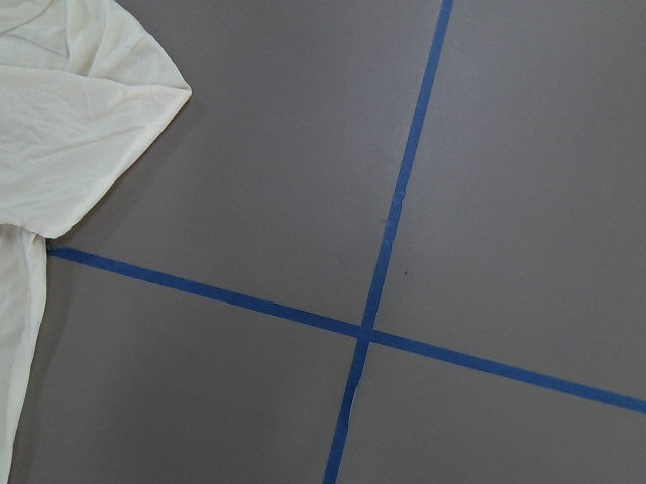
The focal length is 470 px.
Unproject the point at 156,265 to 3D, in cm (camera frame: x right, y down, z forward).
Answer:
(-13.6, 2.1, 38.0)

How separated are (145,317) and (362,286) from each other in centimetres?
17.6

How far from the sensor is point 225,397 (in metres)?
0.361

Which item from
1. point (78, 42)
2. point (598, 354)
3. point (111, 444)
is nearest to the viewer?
point (111, 444)

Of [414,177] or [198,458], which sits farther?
[414,177]

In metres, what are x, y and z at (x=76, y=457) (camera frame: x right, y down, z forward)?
(-0.184, 0.161, 0.346)

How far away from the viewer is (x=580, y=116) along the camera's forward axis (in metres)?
0.430

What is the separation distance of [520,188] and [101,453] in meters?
0.401

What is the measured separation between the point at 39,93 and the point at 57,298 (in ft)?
0.600

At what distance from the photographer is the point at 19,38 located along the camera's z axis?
41.8 cm

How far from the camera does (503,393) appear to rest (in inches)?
14.66

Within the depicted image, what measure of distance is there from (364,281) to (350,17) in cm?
25.1

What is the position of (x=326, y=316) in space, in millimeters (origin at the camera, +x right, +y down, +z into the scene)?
(2, 61, 378)

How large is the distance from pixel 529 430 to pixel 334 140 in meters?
0.286

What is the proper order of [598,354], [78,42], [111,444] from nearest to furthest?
[111,444], [598,354], [78,42]

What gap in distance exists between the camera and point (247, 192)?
398mm

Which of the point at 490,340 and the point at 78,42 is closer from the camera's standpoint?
the point at 490,340

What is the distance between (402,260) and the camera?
39.2cm

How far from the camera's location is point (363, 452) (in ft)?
1.173

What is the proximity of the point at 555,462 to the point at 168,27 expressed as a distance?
0.496 meters

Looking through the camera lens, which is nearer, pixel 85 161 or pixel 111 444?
pixel 111 444

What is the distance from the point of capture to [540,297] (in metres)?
0.391

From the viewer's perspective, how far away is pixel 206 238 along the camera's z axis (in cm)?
38.7
